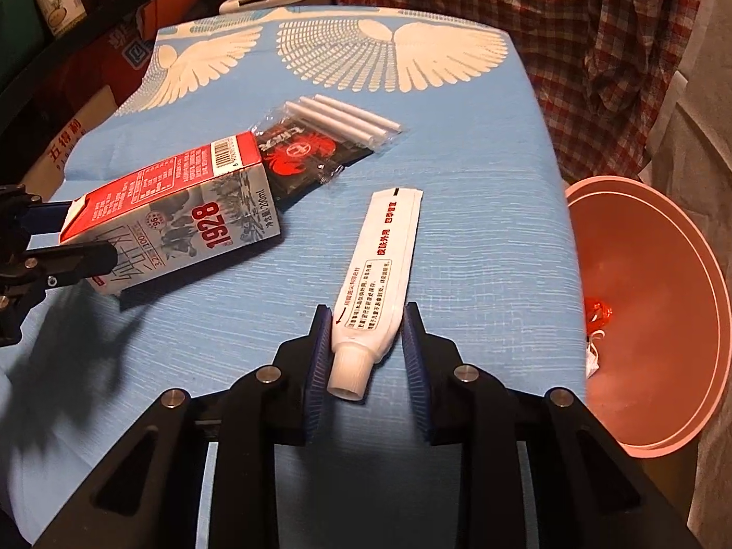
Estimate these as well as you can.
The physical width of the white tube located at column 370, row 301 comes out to 2.7 cm.
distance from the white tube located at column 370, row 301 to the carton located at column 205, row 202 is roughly 8.8 cm
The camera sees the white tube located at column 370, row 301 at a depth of 12.8 cm.
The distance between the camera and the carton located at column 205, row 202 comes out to 13.7 cm.
